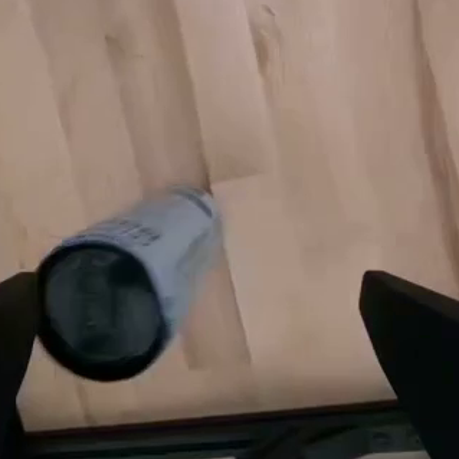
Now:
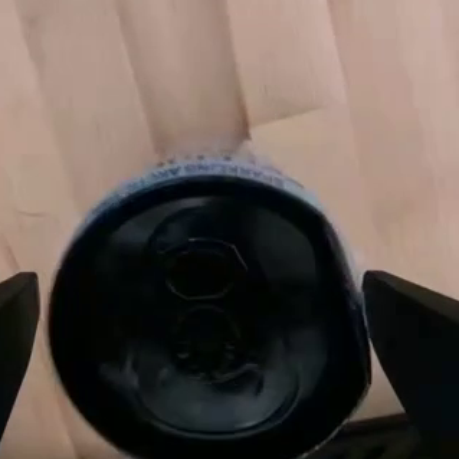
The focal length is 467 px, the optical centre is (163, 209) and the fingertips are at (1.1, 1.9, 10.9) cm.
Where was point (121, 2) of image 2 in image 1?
[123, 94]
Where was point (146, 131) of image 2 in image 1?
[139, 184]
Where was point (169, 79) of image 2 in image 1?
[155, 149]
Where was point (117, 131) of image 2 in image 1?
[119, 183]
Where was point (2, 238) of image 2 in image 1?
[38, 252]
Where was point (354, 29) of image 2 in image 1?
[285, 119]
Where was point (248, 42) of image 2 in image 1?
[210, 125]
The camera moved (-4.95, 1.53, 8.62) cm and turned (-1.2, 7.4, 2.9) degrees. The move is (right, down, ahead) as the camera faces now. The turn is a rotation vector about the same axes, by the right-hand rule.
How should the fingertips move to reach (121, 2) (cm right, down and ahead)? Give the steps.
Match in image 1: (123, 94)
Lens distortion: small
With the camera's turn undone = (123, 94) rotated by (1.2, -7.4, -2.9) degrees = (55, 85)
Parallax in y = 85 - 2 = 83 px
Pixels from centre = 85 - 209 = -124 px
Depth = (focal length * move down - pixels from centre * move ahead) / parallax = (467 * 1.53 - (-124) * 8.62) / 83 = (714.51 - (-1068.88)) / 83 = 1783.39 / 83 = 21.5 cm
Right of the camera = (x - centre x) * depth / focal length = (121 - 163) * 21.5 / 467 = -1.9 cm
Down from the camera = (y - centre y) * depth / focal length = (2 - 209) * 21.5 / 467 = -9.5 cm
Offset = (right, down, depth) - fingertips = (-1.9, -9.5, 21.5) - (1.1, 1.9, 10.9) = (-3.0, -11.4, 10.6) cm
Would the fingertips close on that exact spot? no
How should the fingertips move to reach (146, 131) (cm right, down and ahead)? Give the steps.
Match in image 1: (139, 184)
Lens distortion: small
With the camera's turn undone = (139, 184) rotated by (1.2, -7.4, -2.9) degrees = (76, 177)
Parallax in x = 76 - 146 = -70 px
Pixels from centre = 76 - 163 = -87 px
Depth = (focal length * move right - pixels from centre * move ahead) / parallax = (467 * (-4.95) - (-87) * 8.62) / (-70) = (-2311.65 - (-749.94)) / (-70) = -1561.71 / (-70) = 22.3 cm
Right of the camera = (x - centre x) * depth / focal length = (146 - 163) * 22.3 / 467 = -0.8 cm
Down from the camera = (y - centre y) * depth / focal length = (131 - 209) * 22.3 / 467 = -3.7 cm
Offset = (right, down, depth) - fingertips = (-0.8, -3.7, 22.3) - (1.1, 1.9, 10.9) = (-1.9, -5.6, 11.4) cm
Would the fingertips close on that exact spot? no
